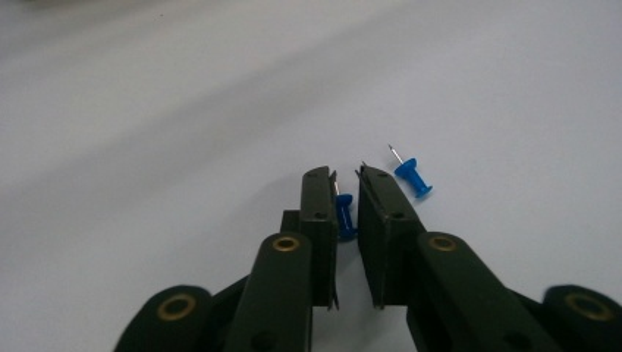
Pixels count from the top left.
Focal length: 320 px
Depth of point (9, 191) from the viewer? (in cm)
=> 11.8 cm.
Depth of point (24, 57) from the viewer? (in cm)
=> 15.2 cm.
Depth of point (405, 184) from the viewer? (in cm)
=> 11.8 cm.
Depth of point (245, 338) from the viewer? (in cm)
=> 4.7 cm.
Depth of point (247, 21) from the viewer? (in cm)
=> 16.3 cm.
